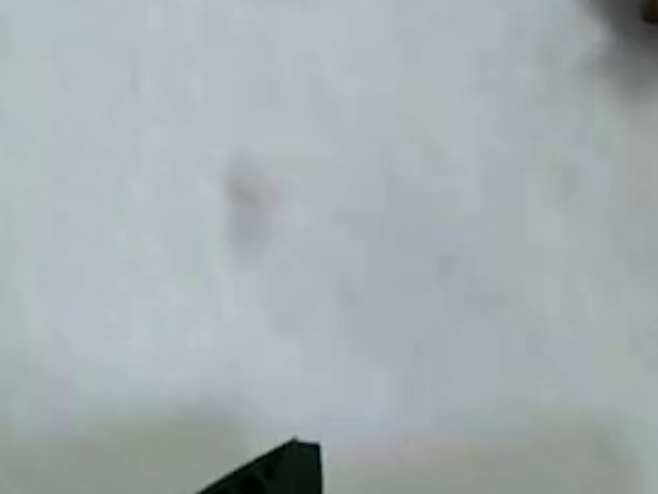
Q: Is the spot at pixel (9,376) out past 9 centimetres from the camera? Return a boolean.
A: true
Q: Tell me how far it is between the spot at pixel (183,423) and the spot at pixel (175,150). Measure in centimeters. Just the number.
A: 4.7
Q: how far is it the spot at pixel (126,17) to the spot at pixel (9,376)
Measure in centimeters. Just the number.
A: 6.5
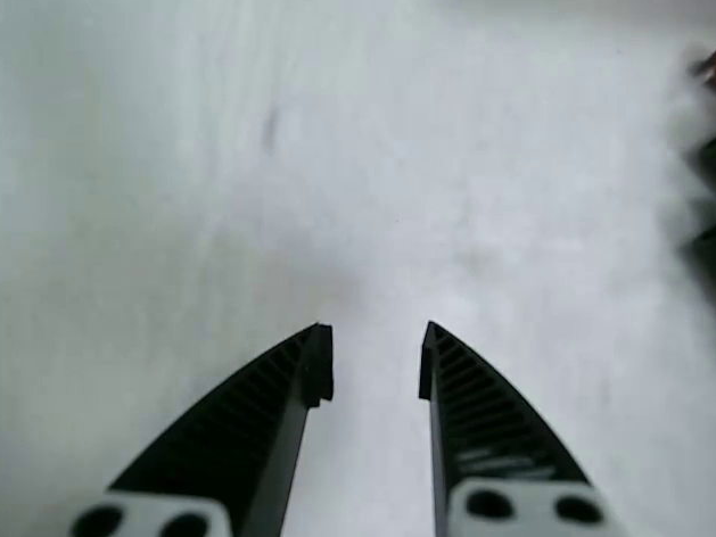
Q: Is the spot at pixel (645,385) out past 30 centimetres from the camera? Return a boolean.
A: false
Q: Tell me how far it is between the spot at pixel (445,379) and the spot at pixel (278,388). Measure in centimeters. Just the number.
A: 3.5
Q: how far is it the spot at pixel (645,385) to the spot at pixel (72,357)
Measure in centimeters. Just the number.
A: 17.5
